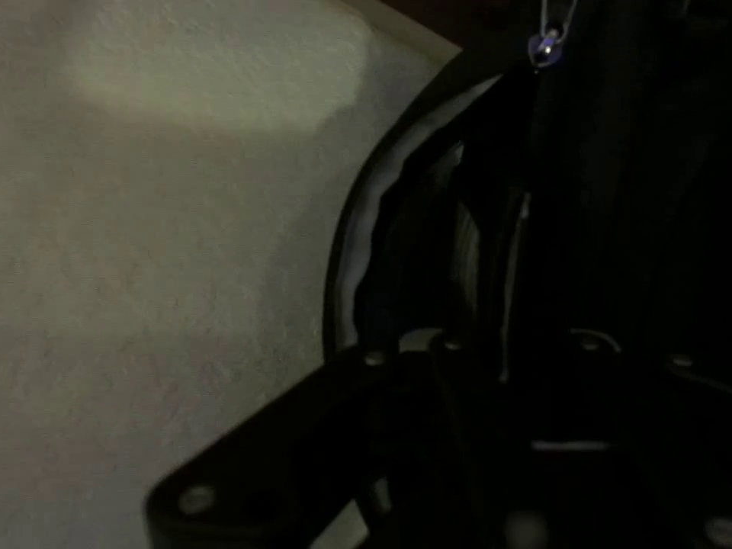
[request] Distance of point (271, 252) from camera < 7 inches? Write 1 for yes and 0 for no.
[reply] 0
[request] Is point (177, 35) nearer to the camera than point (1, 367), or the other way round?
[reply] Of point (1, 367) and point (177, 35), nearest the camera position is point (1, 367).
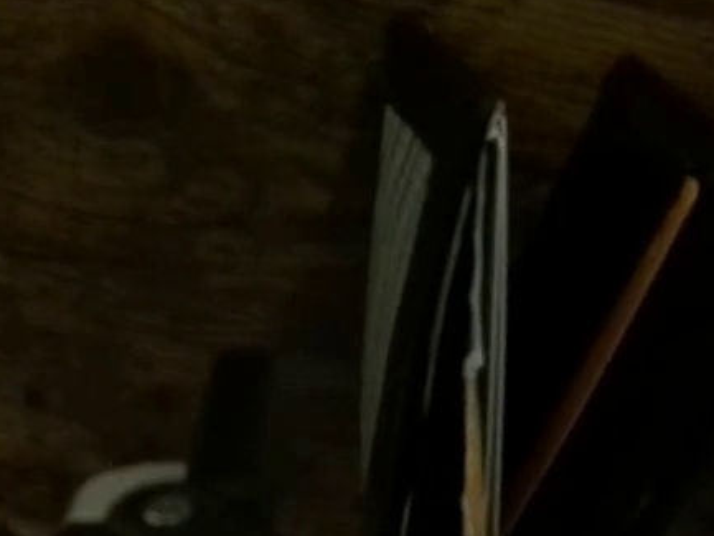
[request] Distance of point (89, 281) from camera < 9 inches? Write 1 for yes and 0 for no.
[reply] 0
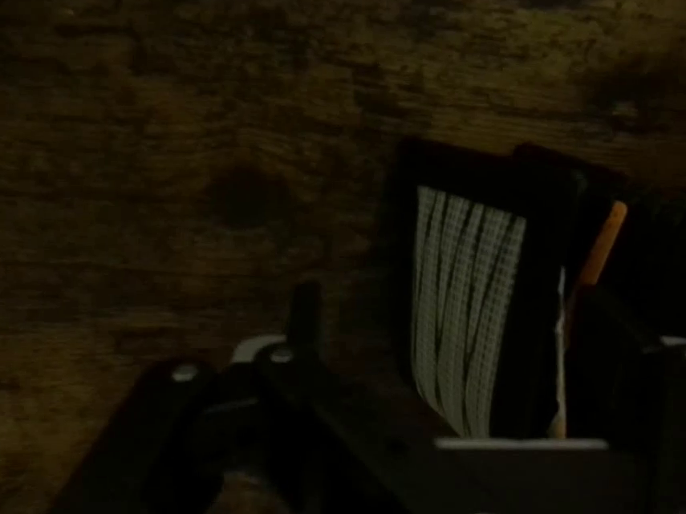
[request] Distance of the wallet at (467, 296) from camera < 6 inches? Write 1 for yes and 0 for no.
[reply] 0
